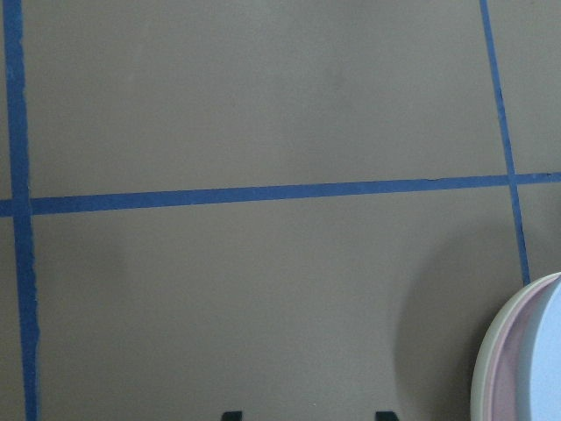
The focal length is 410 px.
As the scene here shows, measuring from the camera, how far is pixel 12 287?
0.23 metres

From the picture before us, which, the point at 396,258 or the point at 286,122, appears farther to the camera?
the point at 396,258

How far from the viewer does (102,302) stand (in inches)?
9.72

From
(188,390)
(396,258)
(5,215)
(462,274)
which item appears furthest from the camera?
(462,274)

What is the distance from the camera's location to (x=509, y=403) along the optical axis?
0.33m

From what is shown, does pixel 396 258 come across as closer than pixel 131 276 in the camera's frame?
No

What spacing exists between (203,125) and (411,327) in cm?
22.3

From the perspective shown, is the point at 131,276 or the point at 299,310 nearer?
the point at 131,276

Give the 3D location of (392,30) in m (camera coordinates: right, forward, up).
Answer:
(0.095, 0.349, 0.157)

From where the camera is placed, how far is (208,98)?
284mm

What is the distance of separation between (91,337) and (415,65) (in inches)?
12.82

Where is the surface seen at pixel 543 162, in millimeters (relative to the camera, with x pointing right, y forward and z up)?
(258, 401, 50)

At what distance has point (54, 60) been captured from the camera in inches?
9.90

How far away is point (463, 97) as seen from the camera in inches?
14.61

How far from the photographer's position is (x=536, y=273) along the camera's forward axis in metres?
0.38

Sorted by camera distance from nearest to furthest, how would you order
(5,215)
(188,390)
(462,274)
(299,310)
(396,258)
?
1. (5,215)
2. (188,390)
3. (299,310)
4. (396,258)
5. (462,274)

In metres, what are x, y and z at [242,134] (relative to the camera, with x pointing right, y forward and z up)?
(-0.027, 0.290, 0.056)

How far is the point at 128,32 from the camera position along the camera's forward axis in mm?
269

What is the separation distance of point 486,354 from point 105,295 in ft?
0.93

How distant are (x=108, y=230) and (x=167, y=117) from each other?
0.08 metres

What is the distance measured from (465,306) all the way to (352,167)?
15.5 centimetres

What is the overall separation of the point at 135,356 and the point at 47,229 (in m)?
0.09

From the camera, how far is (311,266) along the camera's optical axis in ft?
0.98
